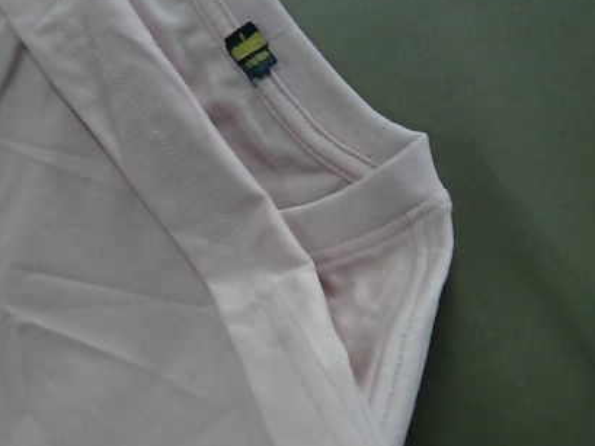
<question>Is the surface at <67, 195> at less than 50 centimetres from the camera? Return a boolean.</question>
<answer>true</answer>
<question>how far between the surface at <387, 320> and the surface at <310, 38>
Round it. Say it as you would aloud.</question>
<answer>ten centimetres</answer>
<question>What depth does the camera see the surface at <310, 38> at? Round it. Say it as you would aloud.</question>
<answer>twenty-three centimetres</answer>
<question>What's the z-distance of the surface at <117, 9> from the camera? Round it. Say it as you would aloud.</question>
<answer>twenty-three centimetres</answer>
